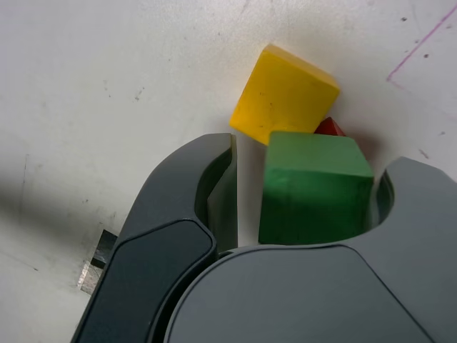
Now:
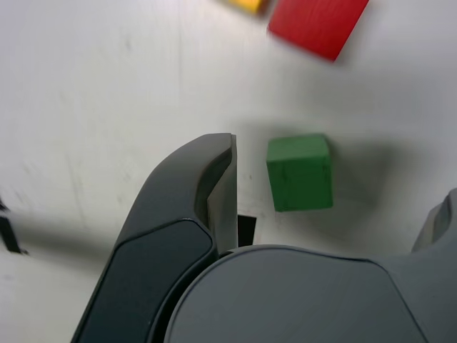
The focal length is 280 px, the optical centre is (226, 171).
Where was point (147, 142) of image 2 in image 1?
[126, 184]
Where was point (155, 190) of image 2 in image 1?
on the gripper
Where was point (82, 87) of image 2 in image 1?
[78, 111]
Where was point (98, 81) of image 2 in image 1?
[98, 114]
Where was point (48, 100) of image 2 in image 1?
[33, 104]
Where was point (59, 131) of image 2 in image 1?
[35, 135]
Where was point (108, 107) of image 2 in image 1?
[98, 139]
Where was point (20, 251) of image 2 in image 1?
out of view
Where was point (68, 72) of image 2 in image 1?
[68, 92]
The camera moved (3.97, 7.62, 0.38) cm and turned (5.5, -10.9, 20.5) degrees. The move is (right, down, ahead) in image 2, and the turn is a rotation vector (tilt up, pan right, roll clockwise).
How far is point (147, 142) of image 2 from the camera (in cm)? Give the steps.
Same point in image 1: (126, 184)
Lens distortion: small
With the camera's turn undone = (126, 184) rotated by (-5.5, 10.9, -20.5) degrees = (196, 234)
Shift in y = 234 - 142 = 92 px
Pixels from centre = 234 - 171 = 63 px
Depth = (focal length * move down - pixels from centre * move ahead) / shift = (280 * 7.62 - 63 * 0.38) / 92 = (2133.6 - 23.94) / 92 = 2109.66 / 92 = 22.9 cm
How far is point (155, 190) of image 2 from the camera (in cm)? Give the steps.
Same point in image 1: it moves with the camera, so can't triangulate
Depth by eye ≈ 8.7 cm
